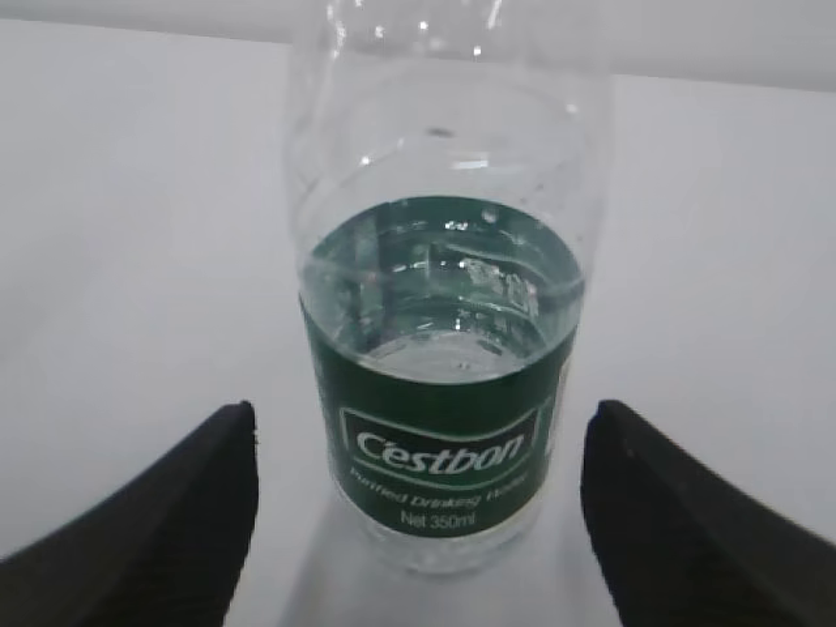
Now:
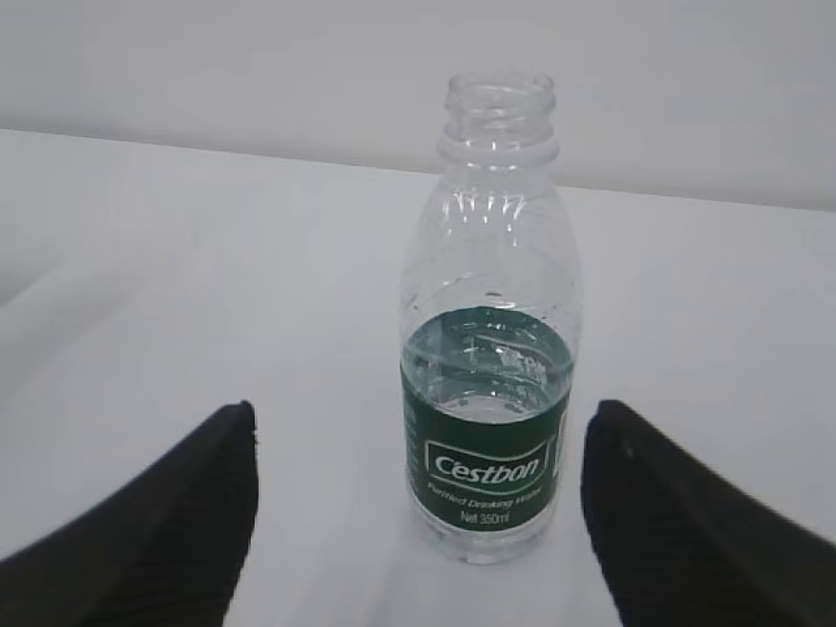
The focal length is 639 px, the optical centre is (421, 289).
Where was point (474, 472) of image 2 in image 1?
[418, 457]
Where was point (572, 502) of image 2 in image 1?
[568, 478]
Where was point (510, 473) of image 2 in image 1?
[476, 459]
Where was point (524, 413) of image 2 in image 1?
[502, 361]
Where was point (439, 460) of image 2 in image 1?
[362, 438]
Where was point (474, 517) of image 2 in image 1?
[422, 520]
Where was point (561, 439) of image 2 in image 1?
[559, 403]
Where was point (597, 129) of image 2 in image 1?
out of view
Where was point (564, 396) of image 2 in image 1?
[568, 336]
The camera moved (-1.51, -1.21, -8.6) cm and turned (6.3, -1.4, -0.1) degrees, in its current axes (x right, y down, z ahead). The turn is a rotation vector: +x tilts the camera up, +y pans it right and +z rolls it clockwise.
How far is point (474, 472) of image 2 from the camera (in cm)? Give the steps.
Match in image 1: (418, 457)
Lens distortion: small
Corrected for the turn = (418, 457) rotated by (-6.3, 1.4, 0.1) degrees = (433, 535)
Shift in y = 535 - 472 = 63 px
Pixels from centre = 535 - 289 = 246 px
Depth = (focal length · move down - pixels from centre · move ahead) / shift = (639 · (-1.21) - 246 · (-8.6)) / 63 = (-773.19 - (-2115.6)) / 63 = 1342.41 / 63 = 21.3 cm
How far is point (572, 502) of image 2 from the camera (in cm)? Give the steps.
Match in image 1: (568, 478)
Lens distortion: small
Corrected for the turn = (568, 478) rotated by (-6.3, 1.4, 0.1) degrees = (590, 559)
Shift in y = 559 - 502 = 57 px
Pixels from centre = 559 - 289 = 270 px
Depth = (focal length · move down - pixels from centre · move ahead) / shift = (639 · (-1.21) - 270 · (-8.6)) / 57 = (-773.19 - (-2322)) / 57 = 1548.81 / 57 = 27.2 cm
